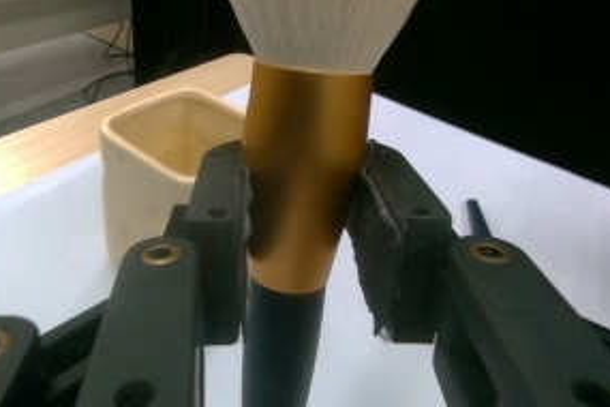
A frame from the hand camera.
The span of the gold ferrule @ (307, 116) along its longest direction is 1.7 inches.
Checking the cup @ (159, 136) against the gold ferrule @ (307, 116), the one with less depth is the gold ferrule.
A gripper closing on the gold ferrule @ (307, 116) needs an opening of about 0.8 inches.
